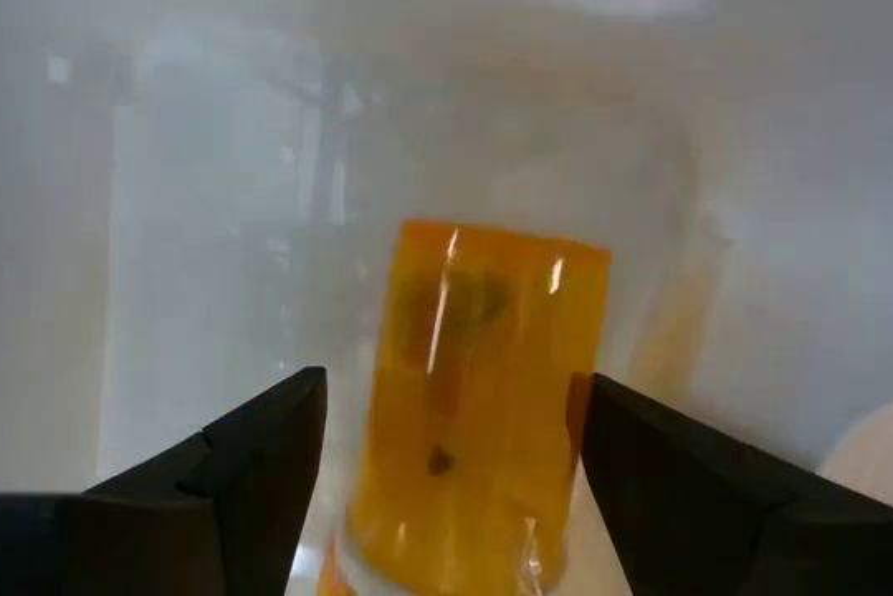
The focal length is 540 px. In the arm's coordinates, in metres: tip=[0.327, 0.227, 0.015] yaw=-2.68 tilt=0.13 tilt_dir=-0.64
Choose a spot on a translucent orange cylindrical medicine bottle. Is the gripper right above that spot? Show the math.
Translucent orange cylindrical medicine bottle: at (473, 413)
Where the gripper would land: (452, 396)
Offset right in the image ≈ 0.004 m
Offset up in the image ≈ 0.000 m
Image right, in the arm's axes = (cos(yaw), sin(yaw)) = (cos(-2.68), sin(-2.68)) = (-0.895, -0.445)
Image up, in the arm's axes = (-sin(yaw), cos(yaw)) = (0.445, -0.895)
Move = offset right × image right + offset up × image up = 0.004 × (-0.895, -0.445) + 0.000 × (0.445, -0.895) = (-0.004, -0.002) m
New position = tip + move = (0.327, 0.227) + (-0.004, -0.002) = (0.323, 0.225) m
Distance to move = √((-0.004)² + (-0.002)²) = 0.004 m
Lined up (within 0.02 m)? 0.004 < 0.02, so yes
